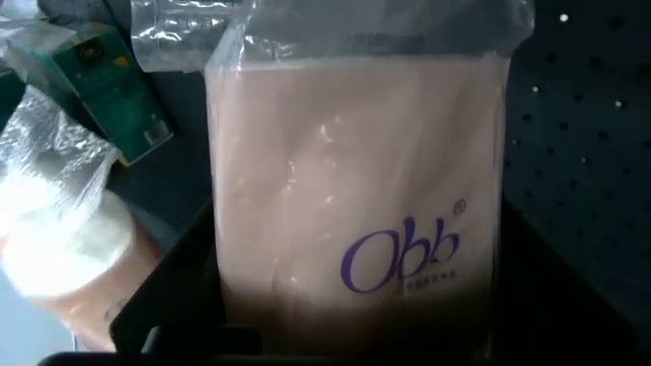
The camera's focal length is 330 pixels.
Please identify which of the point at (582, 135) and the point at (93, 79) is nearest the camera.
point at (582, 135)
Please identify which of the point at (4, 68) and the point at (133, 146) is nearest the camera.
point at (4, 68)
Please identify which of the point at (523, 74) and the point at (98, 223) is nearest the camera.
point at (98, 223)
What distance separates the point at (561, 140) from the camera? (Unit: cm) Roughly is fine. Leave out the unit.
28
How far apart are the point at (133, 146) and the point at (4, 68) in real space, point to point? (Unit: cm) Roughly is fine. Leave out the unit.
19
What's the straight distance from the point at (561, 140) over to the point at (98, 223)? (Unit: cm) Roughly is fine. Leave out the unit.
35
